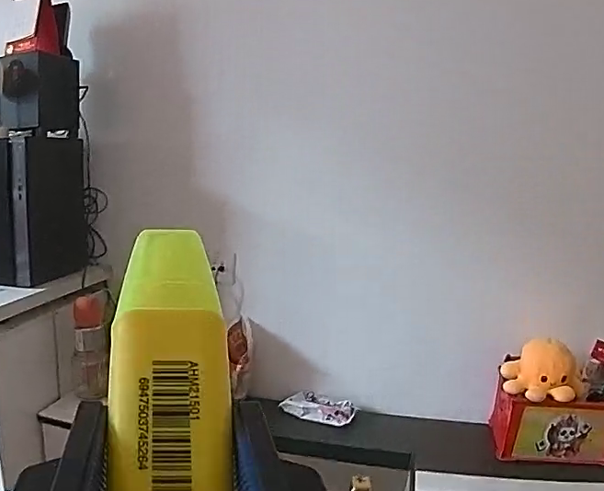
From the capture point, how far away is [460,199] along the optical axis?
1.390 metres

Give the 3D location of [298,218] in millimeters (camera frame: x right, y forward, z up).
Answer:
(-9, 1461, 69)

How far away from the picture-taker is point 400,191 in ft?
4.633

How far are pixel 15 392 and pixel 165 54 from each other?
0.970 meters

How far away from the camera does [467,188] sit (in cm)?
138.4

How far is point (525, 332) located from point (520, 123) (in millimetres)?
520

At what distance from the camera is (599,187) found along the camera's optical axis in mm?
1323

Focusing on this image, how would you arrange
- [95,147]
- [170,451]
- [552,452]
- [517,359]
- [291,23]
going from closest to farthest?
1. [170,451]
2. [552,452]
3. [517,359]
4. [291,23]
5. [95,147]

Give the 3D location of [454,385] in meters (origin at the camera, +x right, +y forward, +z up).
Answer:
(0.415, 1.437, -0.357)

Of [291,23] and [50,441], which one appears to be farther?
[291,23]

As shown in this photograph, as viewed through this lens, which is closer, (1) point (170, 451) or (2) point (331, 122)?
(1) point (170, 451)

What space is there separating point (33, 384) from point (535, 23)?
154.3cm

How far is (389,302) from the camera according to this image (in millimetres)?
1444

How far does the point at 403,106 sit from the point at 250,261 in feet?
1.861

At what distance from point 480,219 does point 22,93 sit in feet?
3.863

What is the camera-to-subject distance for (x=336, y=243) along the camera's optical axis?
145.1 centimetres

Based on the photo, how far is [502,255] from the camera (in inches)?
54.55

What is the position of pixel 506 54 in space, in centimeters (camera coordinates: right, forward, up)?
(54.1, 133.1, 47.8)

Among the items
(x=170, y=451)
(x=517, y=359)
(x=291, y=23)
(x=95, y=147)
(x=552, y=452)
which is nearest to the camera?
(x=170, y=451)

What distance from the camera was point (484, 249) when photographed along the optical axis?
139.2cm

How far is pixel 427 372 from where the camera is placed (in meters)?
1.446

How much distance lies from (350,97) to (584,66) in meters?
0.638

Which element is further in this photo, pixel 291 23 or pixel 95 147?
pixel 95 147
